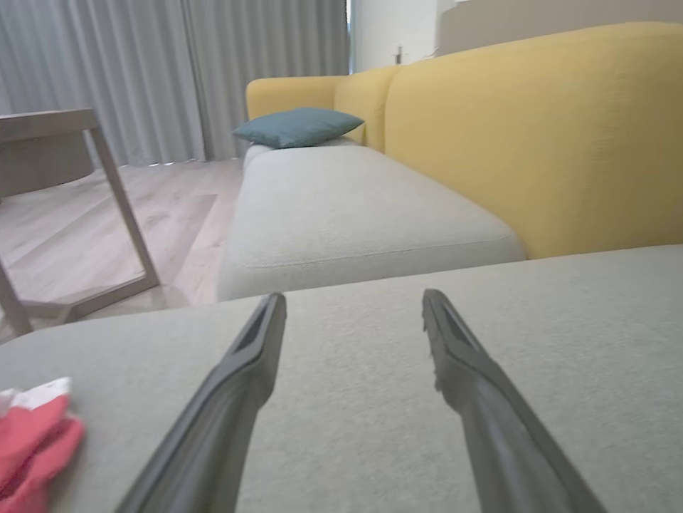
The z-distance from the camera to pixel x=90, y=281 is 1.27 m.
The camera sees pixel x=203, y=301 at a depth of 1.12 m.
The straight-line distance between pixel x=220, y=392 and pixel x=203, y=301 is 1.14 m.
